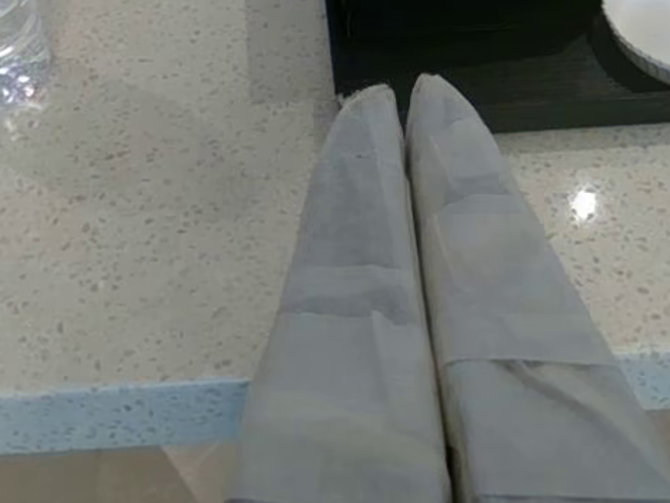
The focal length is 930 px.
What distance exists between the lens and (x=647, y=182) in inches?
14.68

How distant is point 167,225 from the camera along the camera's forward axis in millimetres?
363

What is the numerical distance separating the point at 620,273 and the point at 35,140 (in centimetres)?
24.5

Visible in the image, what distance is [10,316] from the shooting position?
1.103 feet

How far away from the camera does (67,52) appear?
1.437 ft

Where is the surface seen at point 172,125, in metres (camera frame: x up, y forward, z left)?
(0.055, 0.401, 0.071)

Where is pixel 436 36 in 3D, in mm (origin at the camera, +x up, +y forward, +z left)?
(100, 427, -47)

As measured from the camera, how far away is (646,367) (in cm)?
32.5

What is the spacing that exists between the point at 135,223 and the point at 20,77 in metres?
0.095

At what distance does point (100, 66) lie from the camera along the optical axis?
1.412 feet

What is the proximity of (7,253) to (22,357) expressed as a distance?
0.165 feet

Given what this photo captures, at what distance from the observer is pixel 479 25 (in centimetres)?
42.5

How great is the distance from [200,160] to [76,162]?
53 millimetres

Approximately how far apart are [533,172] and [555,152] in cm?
1.6

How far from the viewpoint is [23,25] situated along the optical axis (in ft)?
1.262

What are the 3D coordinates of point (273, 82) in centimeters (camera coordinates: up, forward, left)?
(7.7, 41.9, 2.8)

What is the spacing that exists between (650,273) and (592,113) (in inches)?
3.04

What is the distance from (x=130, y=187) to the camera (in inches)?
14.82
